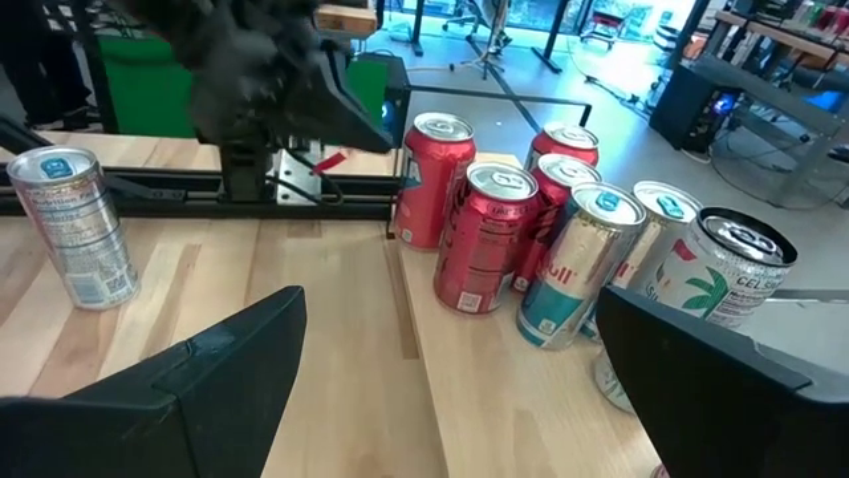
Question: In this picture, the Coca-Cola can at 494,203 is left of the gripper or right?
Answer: Right

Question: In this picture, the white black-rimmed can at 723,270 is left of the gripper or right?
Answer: Right

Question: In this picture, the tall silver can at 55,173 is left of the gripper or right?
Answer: Left

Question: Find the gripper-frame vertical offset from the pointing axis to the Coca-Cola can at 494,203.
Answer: Down: 3.1 cm

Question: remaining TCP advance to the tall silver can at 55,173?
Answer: 20.5 cm

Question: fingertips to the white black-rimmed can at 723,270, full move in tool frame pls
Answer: Right: 15.6 cm, down: 4.5 cm and forward: 11.8 cm

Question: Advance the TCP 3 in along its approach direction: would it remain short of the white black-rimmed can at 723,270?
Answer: Yes

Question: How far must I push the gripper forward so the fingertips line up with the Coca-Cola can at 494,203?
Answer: 19.7 cm

